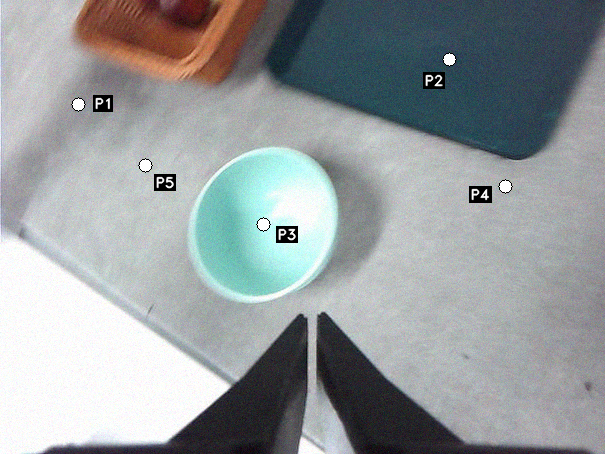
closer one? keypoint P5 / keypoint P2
keypoint P2
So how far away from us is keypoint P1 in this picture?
0.510 m
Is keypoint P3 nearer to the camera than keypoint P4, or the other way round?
keypoint P4
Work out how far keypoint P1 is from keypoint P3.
0.303 m
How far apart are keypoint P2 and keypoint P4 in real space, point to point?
0.122 m
